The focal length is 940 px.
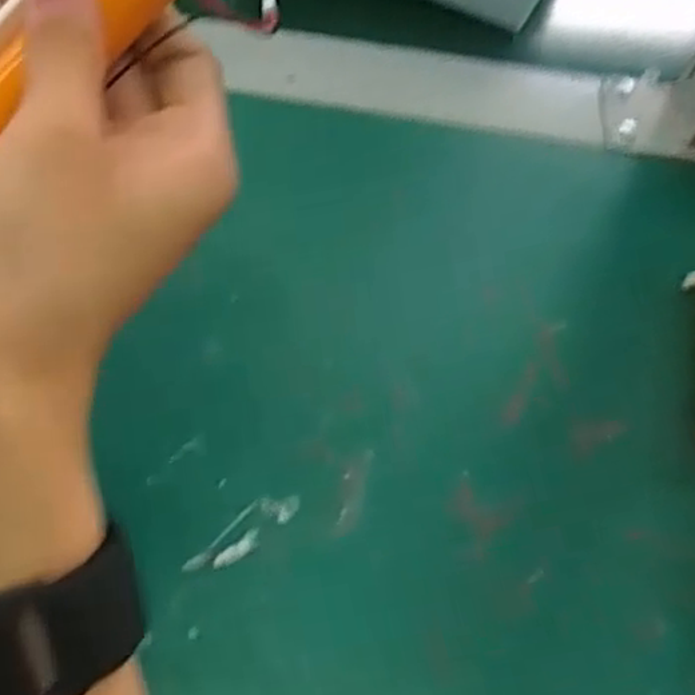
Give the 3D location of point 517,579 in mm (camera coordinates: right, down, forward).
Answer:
(51, 72, 317)

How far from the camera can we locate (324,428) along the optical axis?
1.082ft

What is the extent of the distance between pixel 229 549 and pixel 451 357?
108 millimetres

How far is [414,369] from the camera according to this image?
34.7cm

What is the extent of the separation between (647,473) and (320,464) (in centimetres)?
11.1

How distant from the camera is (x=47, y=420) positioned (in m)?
0.184

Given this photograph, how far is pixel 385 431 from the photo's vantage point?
333 mm

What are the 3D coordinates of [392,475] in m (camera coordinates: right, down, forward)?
(0.013, 0.042, 0.325)

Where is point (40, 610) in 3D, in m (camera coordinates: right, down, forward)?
(-0.062, 0.053, 0.187)

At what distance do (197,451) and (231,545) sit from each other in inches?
1.32

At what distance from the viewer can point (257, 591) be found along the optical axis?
0.986 feet

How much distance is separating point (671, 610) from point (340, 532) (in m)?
0.104

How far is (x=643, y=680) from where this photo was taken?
0.310 metres

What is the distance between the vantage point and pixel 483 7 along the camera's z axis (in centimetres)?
43.8

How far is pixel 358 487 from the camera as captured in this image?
12.67 inches

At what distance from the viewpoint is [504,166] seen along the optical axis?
1.297ft

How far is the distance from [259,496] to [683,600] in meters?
0.135
